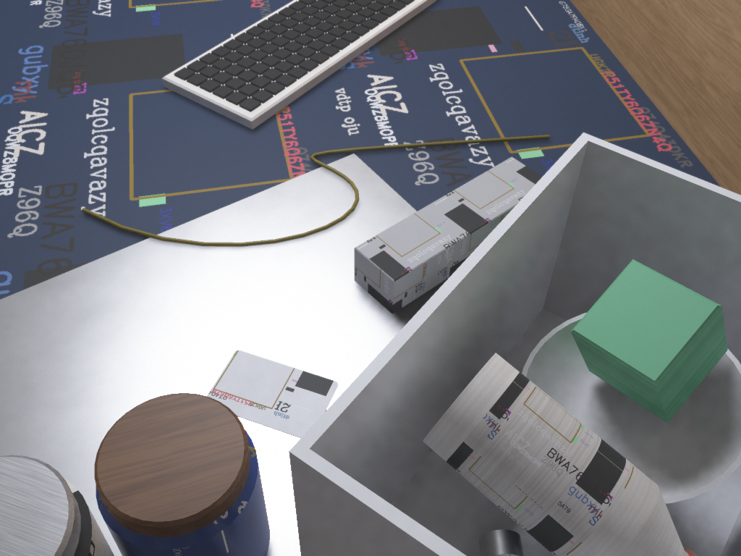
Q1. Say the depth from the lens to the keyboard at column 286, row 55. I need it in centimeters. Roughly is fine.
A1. Around 86 cm.

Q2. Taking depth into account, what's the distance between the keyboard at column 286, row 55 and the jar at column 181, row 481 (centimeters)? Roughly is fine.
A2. About 58 cm, straight-line.

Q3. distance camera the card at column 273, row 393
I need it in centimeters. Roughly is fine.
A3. The camera is 57 cm from the card at column 273, row 393.

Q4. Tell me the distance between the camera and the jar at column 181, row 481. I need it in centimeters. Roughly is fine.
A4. Roughly 40 cm from the viewpoint.

